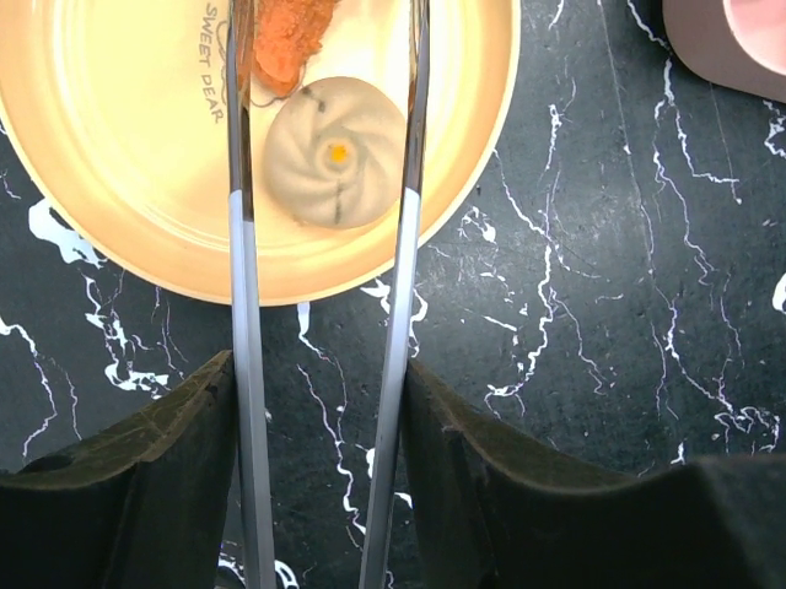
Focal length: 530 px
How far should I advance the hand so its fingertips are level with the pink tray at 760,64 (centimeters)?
Looks like 9.7 cm.
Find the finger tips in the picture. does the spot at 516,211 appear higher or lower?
In the picture, the spot at 516,211 appears higher than the finger tips.
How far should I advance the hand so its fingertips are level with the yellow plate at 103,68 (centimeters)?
Looks like 12.9 cm.
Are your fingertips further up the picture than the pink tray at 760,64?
No.
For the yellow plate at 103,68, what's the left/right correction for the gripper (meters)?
My estimate is 0.089 m to the left.
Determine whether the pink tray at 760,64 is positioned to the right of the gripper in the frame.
yes
